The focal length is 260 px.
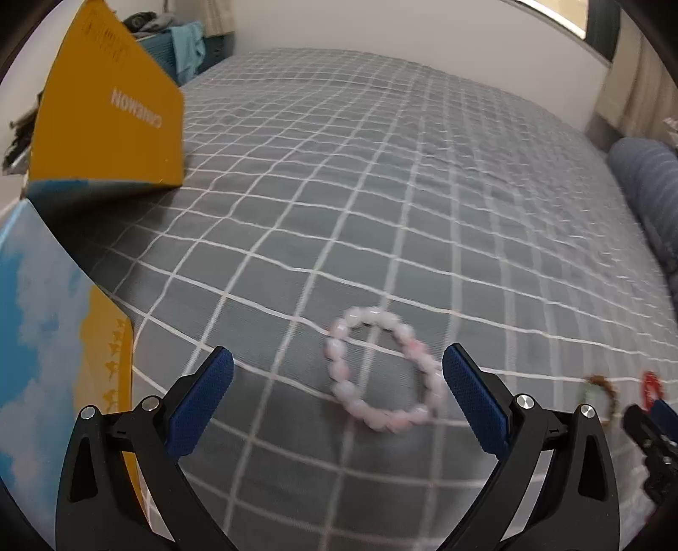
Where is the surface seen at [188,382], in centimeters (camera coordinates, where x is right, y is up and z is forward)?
(-5.3, -3.7, 7.7)

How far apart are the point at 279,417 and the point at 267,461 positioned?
25 mm

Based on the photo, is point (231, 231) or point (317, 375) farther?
point (231, 231)

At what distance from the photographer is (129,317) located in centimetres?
14.1

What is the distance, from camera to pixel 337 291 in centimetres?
16.8

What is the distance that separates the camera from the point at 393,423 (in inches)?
4.69

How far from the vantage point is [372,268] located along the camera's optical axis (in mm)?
183

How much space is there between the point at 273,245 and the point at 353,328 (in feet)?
0.28

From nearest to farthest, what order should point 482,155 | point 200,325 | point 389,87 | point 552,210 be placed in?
1. point 200,325
2. point 552,210
3. point 482,155
4. point 389,87

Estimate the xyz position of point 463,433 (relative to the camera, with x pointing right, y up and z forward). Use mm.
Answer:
(71, -88, 116)

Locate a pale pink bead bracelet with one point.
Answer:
(383,371)

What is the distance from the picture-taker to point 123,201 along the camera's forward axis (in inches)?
8.73

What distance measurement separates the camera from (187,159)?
284 millimetres

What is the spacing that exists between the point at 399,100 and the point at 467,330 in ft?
1.73

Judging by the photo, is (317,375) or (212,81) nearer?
(317,375)

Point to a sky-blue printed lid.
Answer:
[64, 262]

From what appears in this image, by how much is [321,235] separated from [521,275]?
0.593ft

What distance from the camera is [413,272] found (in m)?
0.18

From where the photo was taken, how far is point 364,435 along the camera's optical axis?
116 mm
